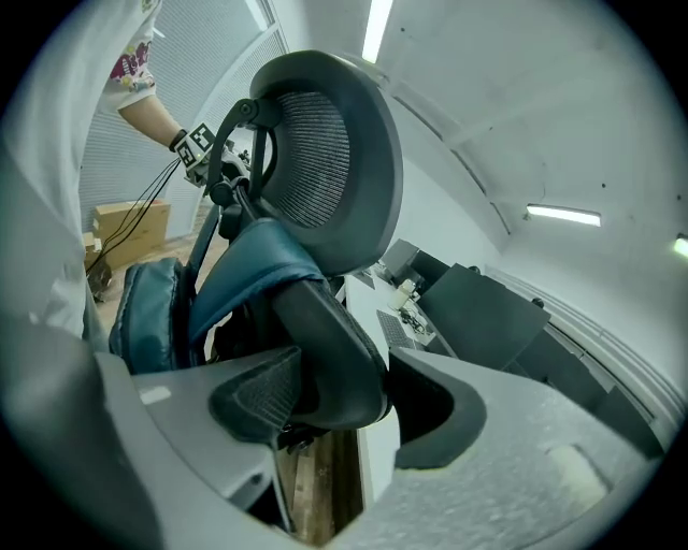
How far back from the lens is the surface at (409, 135) (m)? Digits only. Answer: 2.15
How far back from the lens is the surface at (413, 312) (m)? Digits only. Answer: 1.07
How far back from the lens is the surface at (431, 139) (m)? Digits only. Answer: 2.18
How far back from the lens is the surface at (410, 215) (m)? Digits only. Answer: 2.56
How far back from the lens is the surface at (444, 201) (m)? Digits only. Answer: 2.50
